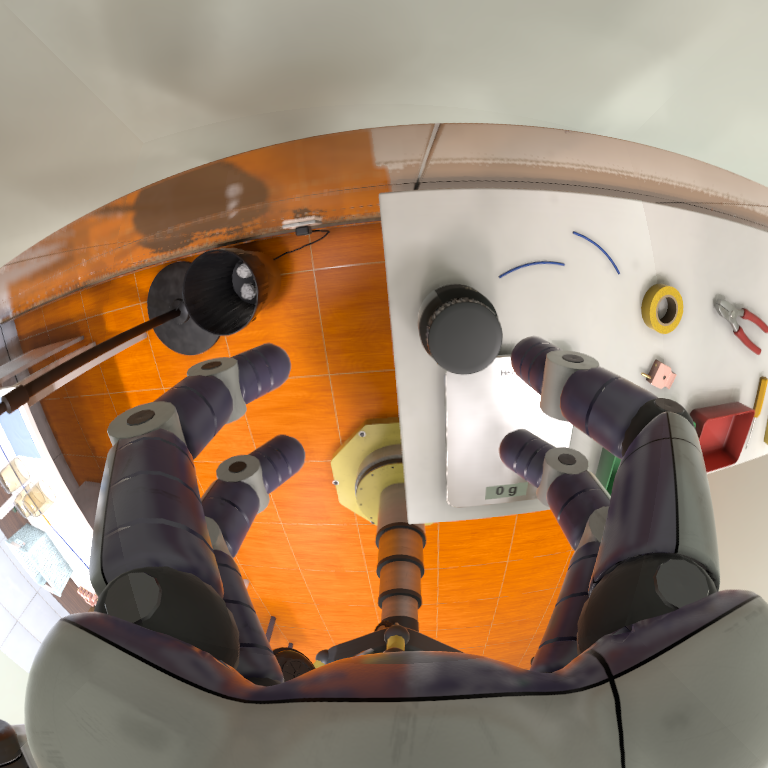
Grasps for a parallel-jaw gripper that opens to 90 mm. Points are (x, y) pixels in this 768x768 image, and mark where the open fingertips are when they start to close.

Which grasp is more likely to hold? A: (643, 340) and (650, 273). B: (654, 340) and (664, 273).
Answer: B

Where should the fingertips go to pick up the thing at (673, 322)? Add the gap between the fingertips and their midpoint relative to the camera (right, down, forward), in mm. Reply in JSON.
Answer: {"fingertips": [[651, 337], [668, 277]], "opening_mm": 83, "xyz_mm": [354, -98, 354]}

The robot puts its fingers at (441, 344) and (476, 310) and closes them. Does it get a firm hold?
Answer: No

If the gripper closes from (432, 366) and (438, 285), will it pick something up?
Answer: Yes

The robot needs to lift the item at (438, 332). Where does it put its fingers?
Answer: [[419, 350], [497, 302]]

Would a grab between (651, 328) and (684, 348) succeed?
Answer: No

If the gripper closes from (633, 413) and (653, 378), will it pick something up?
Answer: No

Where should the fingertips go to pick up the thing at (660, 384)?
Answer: [[647, 389], [665, 355]]

